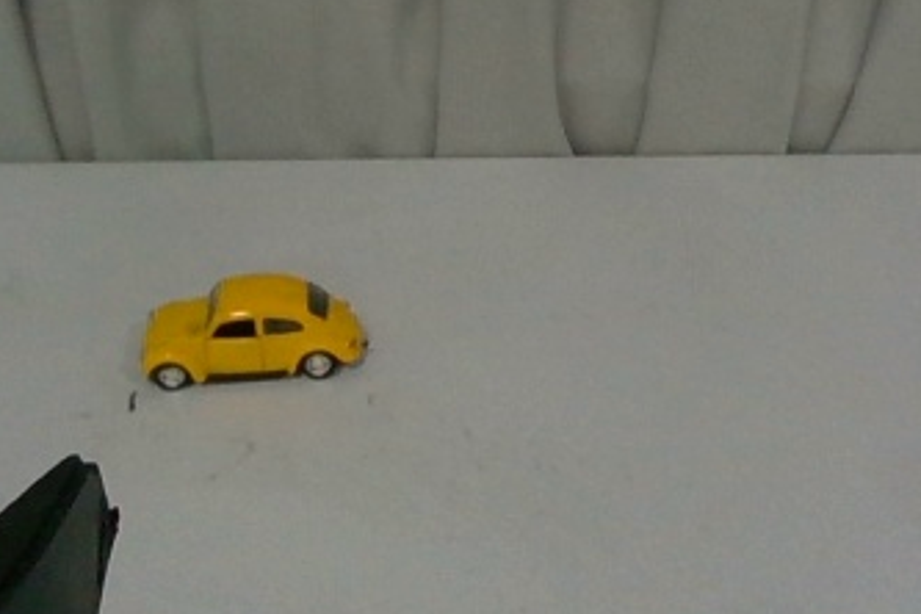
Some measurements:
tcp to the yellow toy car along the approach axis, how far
32.0 cm ahead.
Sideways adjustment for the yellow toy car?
Around 7.6 cm left.
